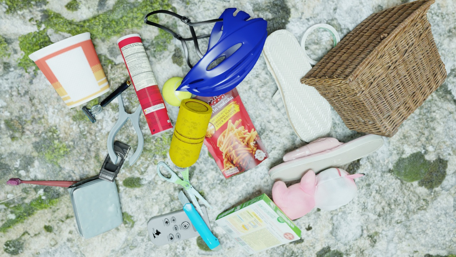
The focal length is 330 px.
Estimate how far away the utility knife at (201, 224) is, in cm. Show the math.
Edges: (178, 194), (218, 250)
True size across the line of sight: about 16.6 cm
Size in the image = sqrt((218 - 178)^2 + (250 - 194)^2) = 69 px
Distance from the camera = focal length * true size / size in the image = 330 * 16.6 / 69 = 79.4 cm
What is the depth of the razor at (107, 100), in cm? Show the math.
Edges: (86, 115), (130, 81)
True size across the line of sight: about 12.2 cm
Size in the image = sqrt((130 - 86)^2 + (115 - 81)^2) = 56 px
Distance from the camera = focal length * true size / size in the image = 330 * 12.2 / 56 = 71.9 cm
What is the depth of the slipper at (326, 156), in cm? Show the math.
Edges: (268, 173), (383, 143)
True size across the line of sight: about 27.9 cm
Size in the image = sqrt((383 - 268)^2 + (173 - 143)^2) = 119 px
Distance from the camera = focal length * true size / size in the image = 330 * 27.9 / 119 = 77.4 cm
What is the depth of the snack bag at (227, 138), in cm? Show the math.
Edges: (197, 95), (236, 175)
True size across the line of sight: about 20.7 cm
Size in the image = sqrt((236 - 197)^2 + (175 - 95)^2) = 89 px
Distance from the camera = focal length * true size / size in the image = 330 * 20.7 / 89 = 76.8 cm
